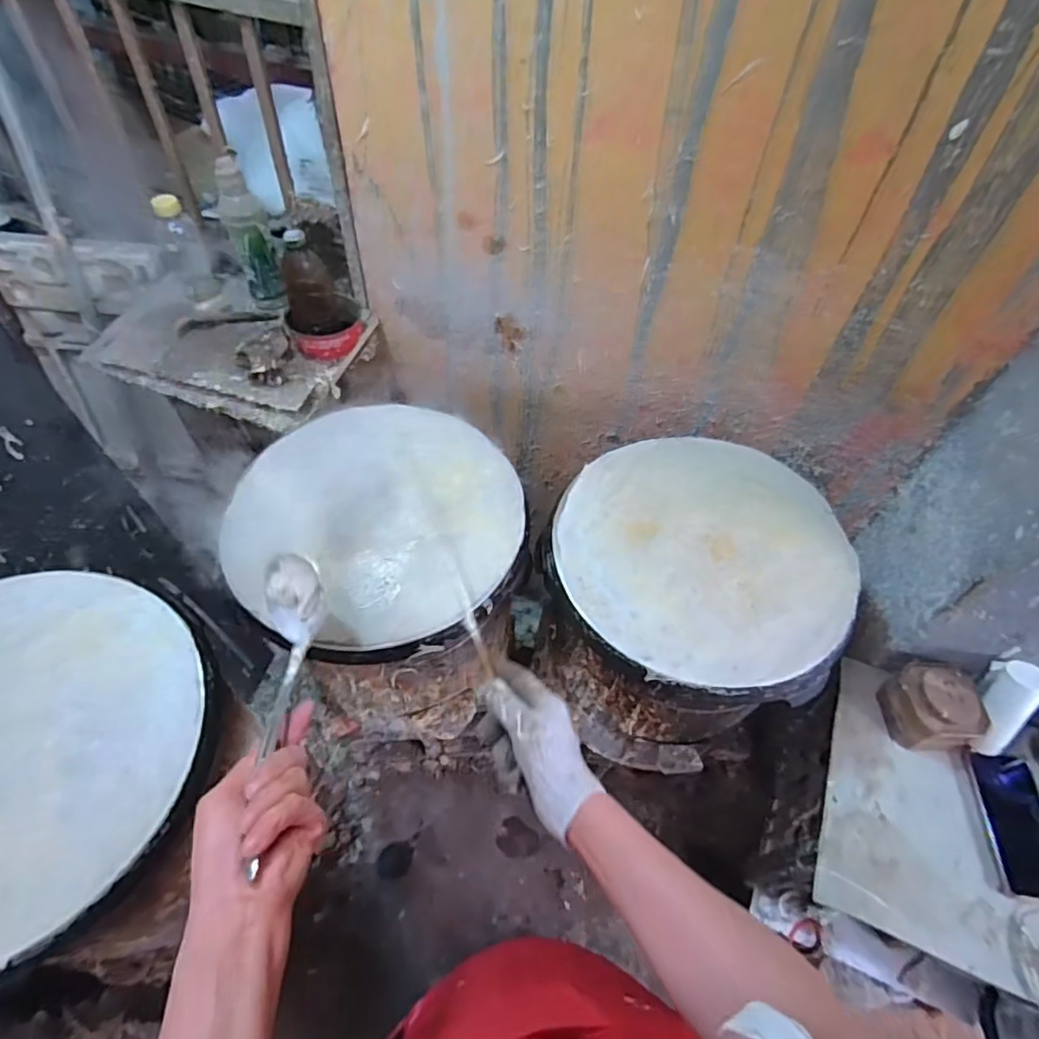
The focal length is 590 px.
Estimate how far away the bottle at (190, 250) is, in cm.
105.1
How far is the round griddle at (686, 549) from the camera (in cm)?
77.7
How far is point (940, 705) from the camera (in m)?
0.756
